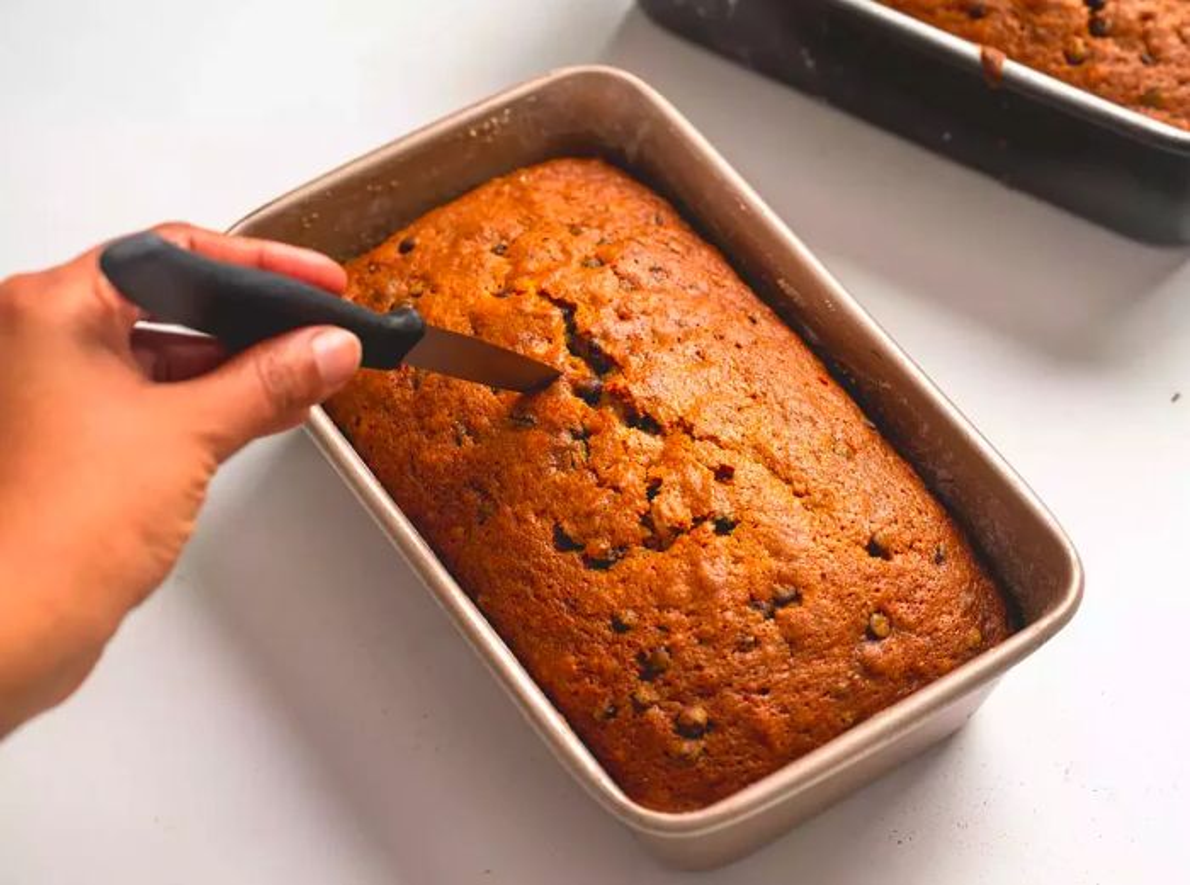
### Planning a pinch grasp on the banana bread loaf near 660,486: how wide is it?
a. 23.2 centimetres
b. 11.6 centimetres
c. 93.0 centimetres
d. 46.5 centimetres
b.

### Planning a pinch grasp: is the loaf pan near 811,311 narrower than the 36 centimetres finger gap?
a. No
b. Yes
b.

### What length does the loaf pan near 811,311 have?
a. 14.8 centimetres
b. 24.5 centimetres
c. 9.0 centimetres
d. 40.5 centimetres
b.

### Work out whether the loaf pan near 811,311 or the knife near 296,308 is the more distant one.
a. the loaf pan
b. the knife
a.

